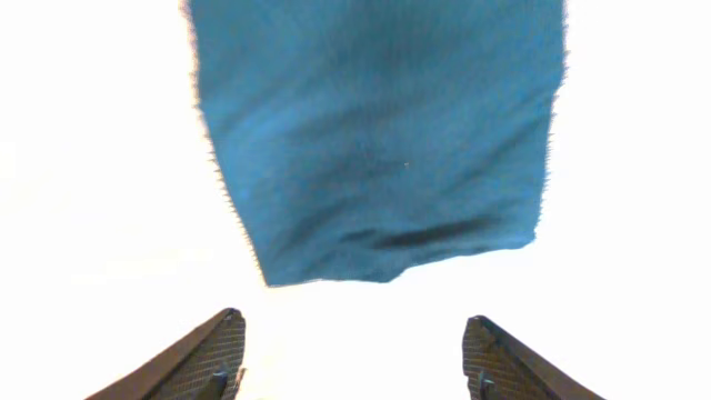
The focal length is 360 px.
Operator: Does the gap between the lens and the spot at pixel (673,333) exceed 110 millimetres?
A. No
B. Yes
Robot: B.
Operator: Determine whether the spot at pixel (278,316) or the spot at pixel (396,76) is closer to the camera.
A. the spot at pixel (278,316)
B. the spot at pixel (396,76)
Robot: B.
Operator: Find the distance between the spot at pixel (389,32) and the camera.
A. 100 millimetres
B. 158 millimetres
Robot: B.
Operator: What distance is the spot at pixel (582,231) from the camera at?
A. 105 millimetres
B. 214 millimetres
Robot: B.
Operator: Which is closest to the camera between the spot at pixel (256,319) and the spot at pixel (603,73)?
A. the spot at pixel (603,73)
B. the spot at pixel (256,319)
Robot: A.
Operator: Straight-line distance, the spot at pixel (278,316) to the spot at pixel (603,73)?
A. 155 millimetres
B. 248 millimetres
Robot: B.
